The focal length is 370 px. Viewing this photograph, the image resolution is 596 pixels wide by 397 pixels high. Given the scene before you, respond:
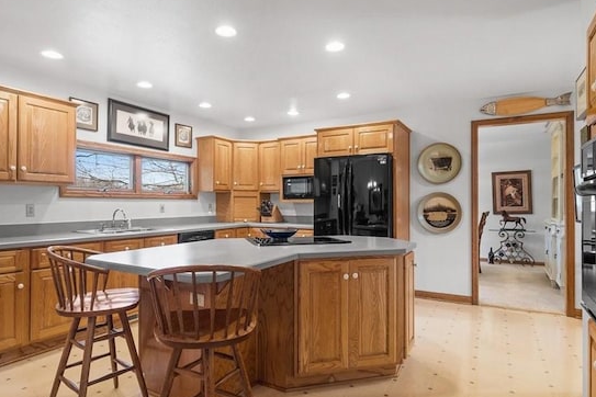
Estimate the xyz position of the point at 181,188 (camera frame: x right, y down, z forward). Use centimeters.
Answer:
(-164, -15, 519)

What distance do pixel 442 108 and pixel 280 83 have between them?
2.12 metres

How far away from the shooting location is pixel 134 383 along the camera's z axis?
7.88 ft

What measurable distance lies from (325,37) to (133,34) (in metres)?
1.42

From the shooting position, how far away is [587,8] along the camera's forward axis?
199 centimetres

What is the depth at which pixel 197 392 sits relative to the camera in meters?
2.04

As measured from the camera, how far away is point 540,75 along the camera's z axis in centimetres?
375

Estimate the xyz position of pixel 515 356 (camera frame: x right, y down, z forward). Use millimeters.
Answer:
(1679, 1230, 2991)

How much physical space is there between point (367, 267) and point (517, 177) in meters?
6.69

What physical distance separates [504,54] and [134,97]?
3769mm

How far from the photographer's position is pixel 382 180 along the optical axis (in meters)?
4.26

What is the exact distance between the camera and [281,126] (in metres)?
5.88

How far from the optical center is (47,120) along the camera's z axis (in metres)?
3.19

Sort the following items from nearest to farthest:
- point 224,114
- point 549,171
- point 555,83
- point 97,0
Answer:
point 97,0 < point 555,83 < point 224,114 < point 549,171

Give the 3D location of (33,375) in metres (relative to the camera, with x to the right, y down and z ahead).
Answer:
(-1.85, 1.24, 2.52)

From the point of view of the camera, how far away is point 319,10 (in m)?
2.42

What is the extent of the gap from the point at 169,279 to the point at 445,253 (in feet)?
12.2

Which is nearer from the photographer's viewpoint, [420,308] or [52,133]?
[52,133]

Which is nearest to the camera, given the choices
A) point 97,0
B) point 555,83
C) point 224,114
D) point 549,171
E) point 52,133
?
point 97,0

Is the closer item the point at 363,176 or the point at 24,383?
the point at 24,383

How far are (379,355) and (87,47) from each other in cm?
317

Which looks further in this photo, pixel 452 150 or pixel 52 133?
pixel 452 150

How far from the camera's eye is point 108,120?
13.6 ft
